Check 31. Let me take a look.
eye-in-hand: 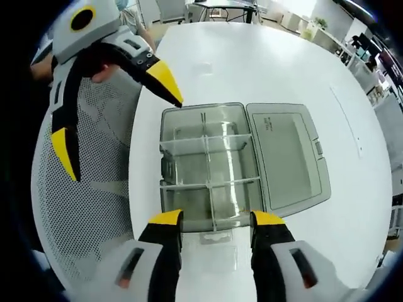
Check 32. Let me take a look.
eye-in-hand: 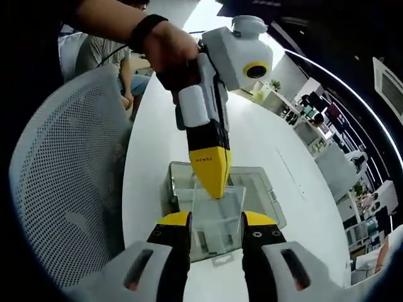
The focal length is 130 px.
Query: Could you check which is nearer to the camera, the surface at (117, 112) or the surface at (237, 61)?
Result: The surface at (237, 61)
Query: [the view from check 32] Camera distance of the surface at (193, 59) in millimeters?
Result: 102 mm
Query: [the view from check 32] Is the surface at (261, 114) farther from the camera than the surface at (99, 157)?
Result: Yes
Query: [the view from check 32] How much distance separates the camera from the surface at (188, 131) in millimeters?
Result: 106 mm
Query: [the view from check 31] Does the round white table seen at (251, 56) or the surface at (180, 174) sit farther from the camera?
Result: The round white table seen at (251, 56)
